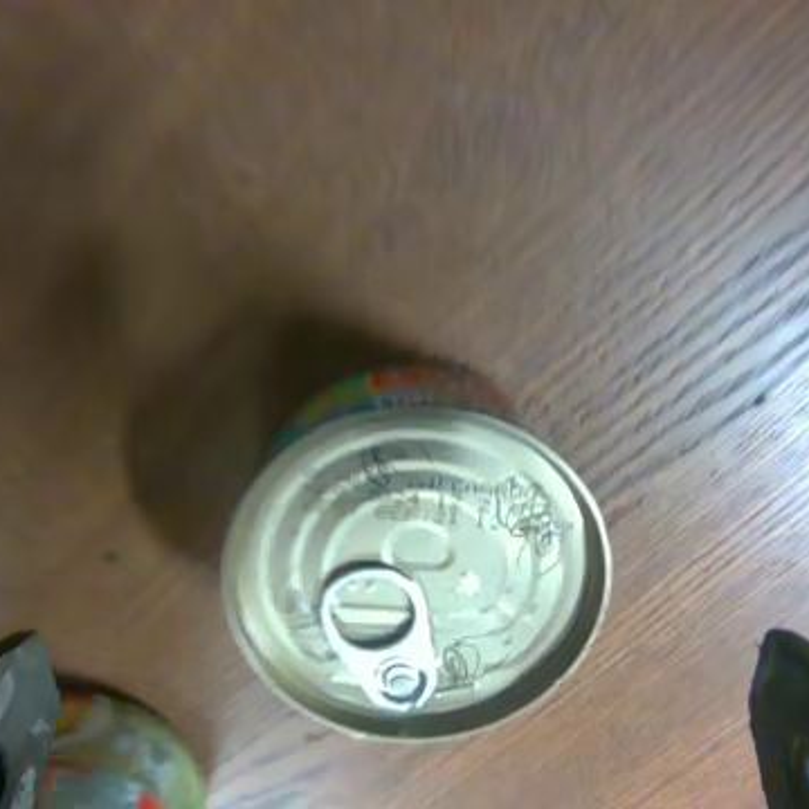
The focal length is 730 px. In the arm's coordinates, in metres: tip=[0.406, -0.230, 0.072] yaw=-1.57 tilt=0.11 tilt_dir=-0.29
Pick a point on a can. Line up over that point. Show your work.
Can: pixel (416, 574)
Where the gripper would land: (402, 503)
Gap right in the image ≈ 0.003 m
Gap up in the image ≈ -0.014 m
Image right, in the arm's axes = (cos(yaw), sin(yaw)) = (cos(-1.57), sin(-1.57)) = (0.001, -1.000)
Image up, in the arm's axes = (-sin(yaw), cos(yaw)) = (1.000, 0.001)
Move = gap right · image right + gap up · image up = 0.003 · (0.001, -1.000) + (-0.014) · (1.000, 0.001) = (-0.014, -0.003) m
Target = tip + move = (0.406, -0.230) + (-0.014, -0.003) = (0.392, -0.233) m
Length of the move = √((-0.014)² + (-0.003)²) = 0.014 m
Lined up before moving (within 0.02 m)? 0.014 < 0.02, so yes
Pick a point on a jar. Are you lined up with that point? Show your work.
Jar: pixel (124, 765)
Where the gripper would land: (402, 503)
Gap right in the image ≈ -0.066 m
Gap up in the image ≈ -0.076 m
Image right, in the arm's axes = (cos(yaw), sin(yaw)) = (cos(-1.57), sin(-1.57)) = (0.001, -1.000)
Image up, in the arm's axes = (-sin(yaw), cos(yaw)) = (1.000, 0.001)
Move = gap right · image right + gap up · image up = -0.066 · (0.001, -1.000) + (-0.076) · (1.000, 0.001) = (-0.076, 0.066) m
Target = tip + move = (0.406, -0.230) + (-0.076, 0.066) = (0.330, -0.164) m
Length of the move = √((-0.076)² + 0.066²) = 0.101 m
Lined up (within 0.02 m)? 0.101 ≥ 0.02, so no
